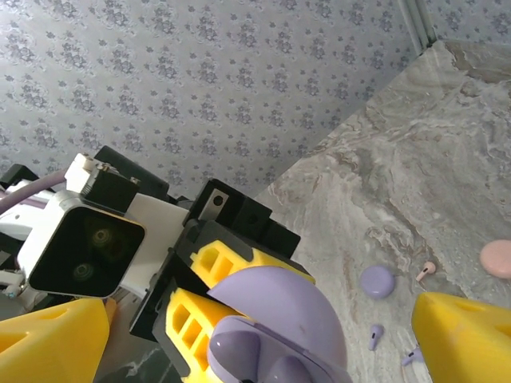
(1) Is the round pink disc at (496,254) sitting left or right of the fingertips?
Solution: right
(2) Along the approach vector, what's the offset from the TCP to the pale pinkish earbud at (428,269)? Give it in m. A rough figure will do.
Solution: 0.27 m
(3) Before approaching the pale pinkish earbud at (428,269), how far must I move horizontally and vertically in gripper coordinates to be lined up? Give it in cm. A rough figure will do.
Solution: right: 24 cm, then down: 21 cm
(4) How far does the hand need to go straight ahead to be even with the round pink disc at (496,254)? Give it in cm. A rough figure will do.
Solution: 24 cm
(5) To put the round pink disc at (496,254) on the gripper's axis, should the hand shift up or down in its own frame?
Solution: down
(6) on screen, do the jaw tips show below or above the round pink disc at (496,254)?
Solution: below
